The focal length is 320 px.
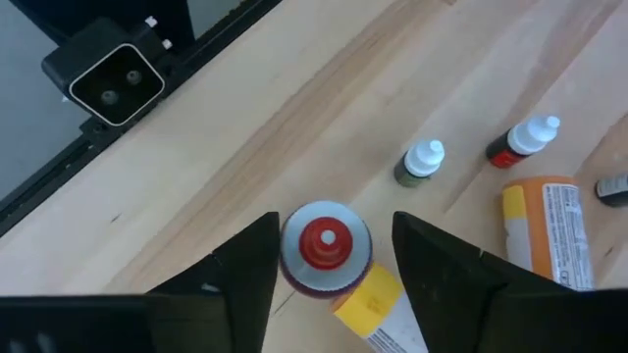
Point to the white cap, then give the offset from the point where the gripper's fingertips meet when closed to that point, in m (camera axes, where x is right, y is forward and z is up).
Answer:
(295,249), offset (-0.016, -0.015, -0.003)

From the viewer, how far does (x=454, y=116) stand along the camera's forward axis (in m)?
0.207

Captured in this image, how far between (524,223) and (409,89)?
0.106m

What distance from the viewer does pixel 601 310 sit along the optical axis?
41mm

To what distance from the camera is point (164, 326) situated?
0.036 meters

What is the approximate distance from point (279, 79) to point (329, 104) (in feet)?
0.127

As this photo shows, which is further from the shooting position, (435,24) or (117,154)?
(435,24)

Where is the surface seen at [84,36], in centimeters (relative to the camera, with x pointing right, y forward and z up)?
(-12.1, 16.7, 7.4)

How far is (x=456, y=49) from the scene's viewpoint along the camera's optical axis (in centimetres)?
22.2

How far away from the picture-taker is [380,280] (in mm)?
151

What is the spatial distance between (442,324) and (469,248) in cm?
2.0

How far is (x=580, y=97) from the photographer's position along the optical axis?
209 millimetres

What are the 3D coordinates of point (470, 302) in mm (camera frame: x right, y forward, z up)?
(33, 67, -27)

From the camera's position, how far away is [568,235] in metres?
0.152

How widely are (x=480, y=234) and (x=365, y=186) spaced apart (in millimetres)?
72

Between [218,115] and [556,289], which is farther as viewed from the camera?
[218,115]

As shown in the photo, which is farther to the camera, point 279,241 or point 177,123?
point 177,123

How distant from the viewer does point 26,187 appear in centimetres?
19.8
